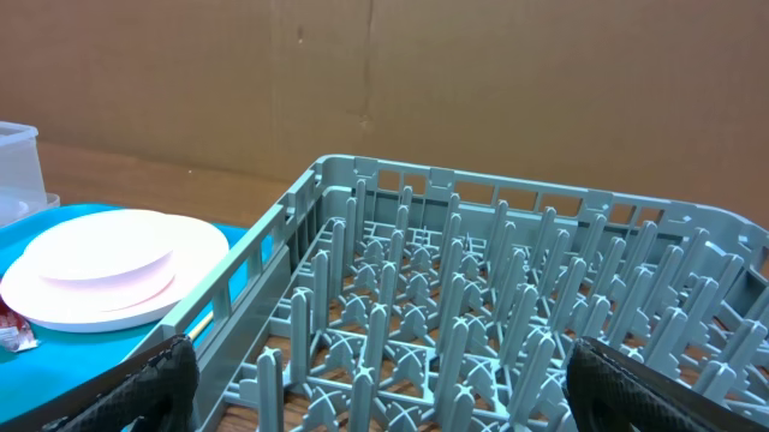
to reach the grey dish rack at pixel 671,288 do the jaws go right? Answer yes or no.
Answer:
yes
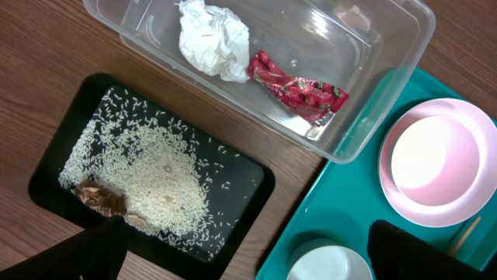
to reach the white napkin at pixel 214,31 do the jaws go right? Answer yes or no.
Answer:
no
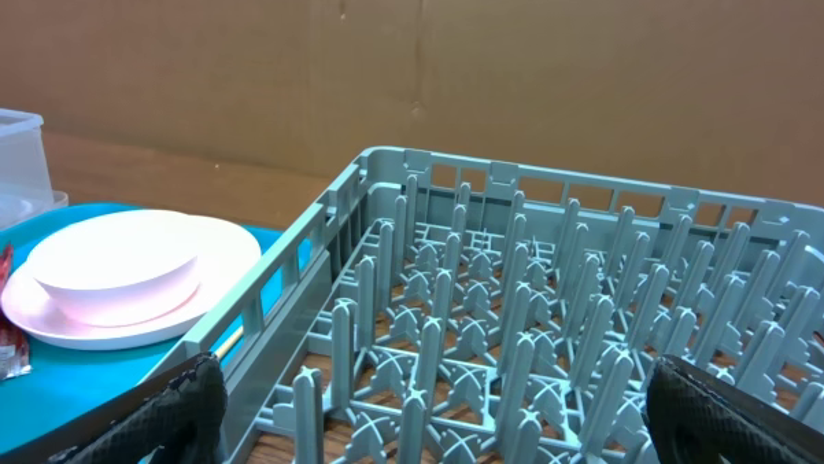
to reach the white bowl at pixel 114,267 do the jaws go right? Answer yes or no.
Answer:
no
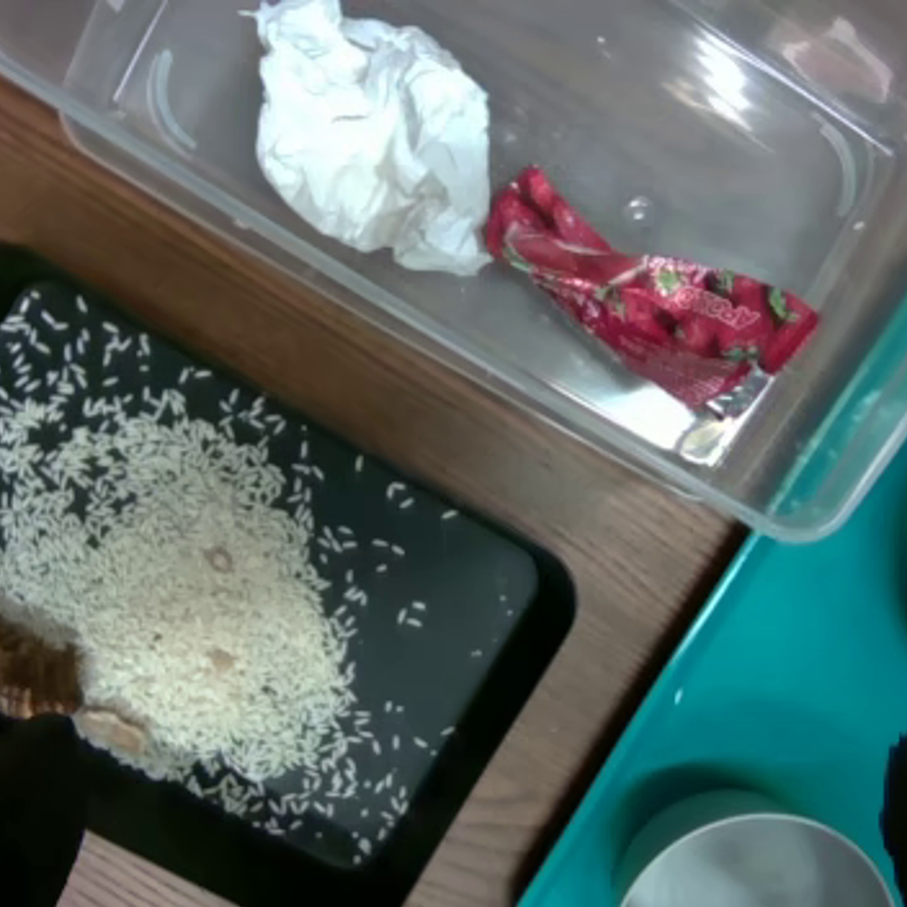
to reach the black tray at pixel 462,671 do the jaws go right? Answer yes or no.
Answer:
no
